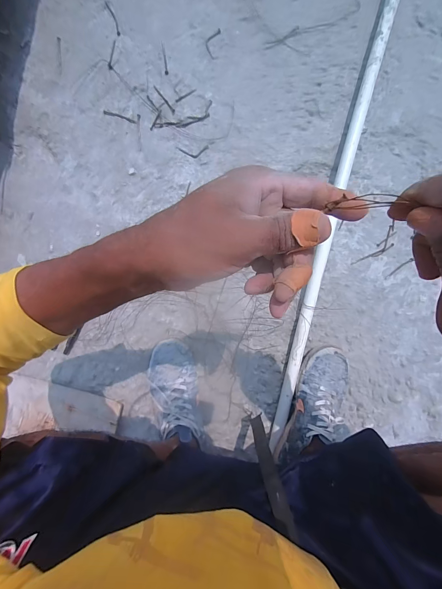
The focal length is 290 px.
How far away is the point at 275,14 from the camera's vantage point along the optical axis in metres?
0.602

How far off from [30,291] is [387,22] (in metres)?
0.782

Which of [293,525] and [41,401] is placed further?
[41,401]

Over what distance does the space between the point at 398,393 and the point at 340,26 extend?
0.788 meters

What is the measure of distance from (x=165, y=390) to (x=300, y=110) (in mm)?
649

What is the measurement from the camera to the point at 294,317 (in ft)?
2.035

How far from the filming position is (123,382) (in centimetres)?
62.9

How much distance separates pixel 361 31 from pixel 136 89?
0.486 metres

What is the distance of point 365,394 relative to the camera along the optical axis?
24.67 inches

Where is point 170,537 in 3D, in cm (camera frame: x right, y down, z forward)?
(-3.7, 17.7, 20.8)

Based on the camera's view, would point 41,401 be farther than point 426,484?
Yes

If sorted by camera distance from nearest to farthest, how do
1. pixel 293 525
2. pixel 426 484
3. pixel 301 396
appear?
1. pixel 426 484
2. pixel 293 525
3. pixel 301 396

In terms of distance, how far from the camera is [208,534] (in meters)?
0.219

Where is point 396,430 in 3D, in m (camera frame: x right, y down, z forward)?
(0.386, 0.299, 0.628)

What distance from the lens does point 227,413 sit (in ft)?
2.043

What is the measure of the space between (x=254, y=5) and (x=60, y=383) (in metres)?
0.902

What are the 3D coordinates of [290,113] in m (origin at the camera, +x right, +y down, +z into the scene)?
(0.148, -0.384, 0.608)

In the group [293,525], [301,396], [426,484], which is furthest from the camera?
[301,396]

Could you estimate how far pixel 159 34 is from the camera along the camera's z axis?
1.983 ft

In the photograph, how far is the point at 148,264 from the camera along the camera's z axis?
0.180 meters

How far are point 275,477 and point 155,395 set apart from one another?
280mm

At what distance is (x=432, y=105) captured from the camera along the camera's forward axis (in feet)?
1.962
